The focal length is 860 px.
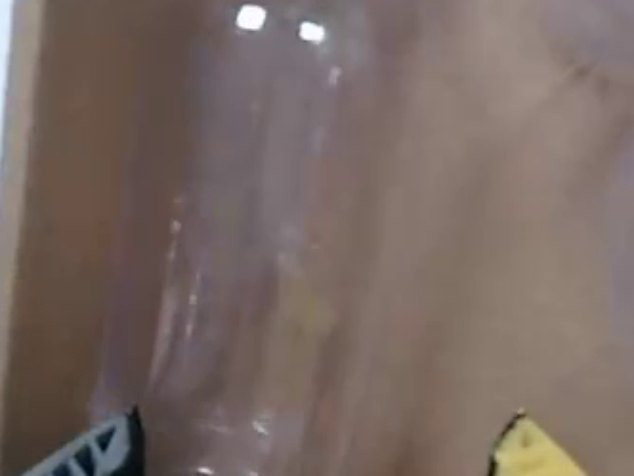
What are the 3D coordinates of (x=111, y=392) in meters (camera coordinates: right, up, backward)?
(-0.039, -0.029, -0.158)

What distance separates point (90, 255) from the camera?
145mm

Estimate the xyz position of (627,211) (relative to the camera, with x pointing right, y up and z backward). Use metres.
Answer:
(0.054, 0.004, -0.160)

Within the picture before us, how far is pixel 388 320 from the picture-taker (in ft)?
0.565

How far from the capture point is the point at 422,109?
0.164 metres

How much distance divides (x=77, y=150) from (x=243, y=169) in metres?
0.033

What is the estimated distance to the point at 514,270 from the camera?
0.544ft

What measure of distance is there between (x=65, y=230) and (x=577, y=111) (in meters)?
0.090

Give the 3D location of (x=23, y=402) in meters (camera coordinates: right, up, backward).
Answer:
(-0.047, -0.026, -0.132)

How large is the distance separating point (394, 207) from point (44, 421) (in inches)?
2.99

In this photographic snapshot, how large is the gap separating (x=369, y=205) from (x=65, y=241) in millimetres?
59

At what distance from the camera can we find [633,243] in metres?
0.160

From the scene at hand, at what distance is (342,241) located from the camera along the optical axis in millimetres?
166

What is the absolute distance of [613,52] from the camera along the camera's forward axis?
0.156 meters

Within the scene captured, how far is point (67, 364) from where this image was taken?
0.144 metres

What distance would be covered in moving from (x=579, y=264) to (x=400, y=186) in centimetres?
3.5

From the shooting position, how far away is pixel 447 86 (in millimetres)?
162

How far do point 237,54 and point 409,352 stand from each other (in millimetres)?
66
